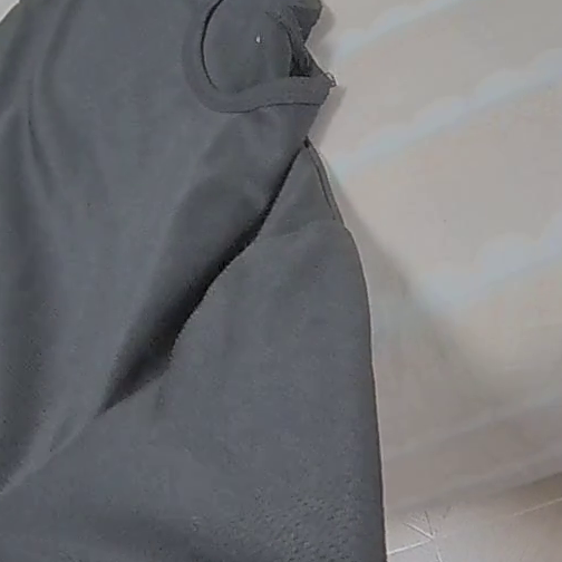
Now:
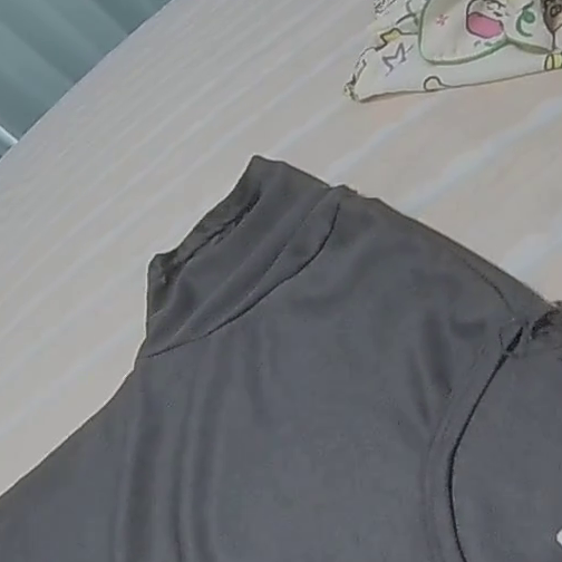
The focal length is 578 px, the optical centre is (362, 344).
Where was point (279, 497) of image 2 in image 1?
[103, 44]
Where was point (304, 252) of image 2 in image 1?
out of view
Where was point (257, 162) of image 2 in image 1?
out of view
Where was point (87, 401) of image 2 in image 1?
out of view
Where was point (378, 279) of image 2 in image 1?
out of view
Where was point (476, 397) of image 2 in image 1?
out of view
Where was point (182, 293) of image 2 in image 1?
out of view
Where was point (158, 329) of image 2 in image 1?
out of view
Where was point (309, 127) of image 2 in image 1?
out of view
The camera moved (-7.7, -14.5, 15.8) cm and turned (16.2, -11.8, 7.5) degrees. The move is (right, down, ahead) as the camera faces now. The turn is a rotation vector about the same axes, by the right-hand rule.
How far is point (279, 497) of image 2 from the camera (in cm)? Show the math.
Same point in image 1: (103, 44)
Lens distortion: too large to triangulate
Depth ≈ 25.7 cm
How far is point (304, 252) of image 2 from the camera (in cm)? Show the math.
Same point in image 1: out of view, so can't triangulate
Depth ≈ 32.2 cm
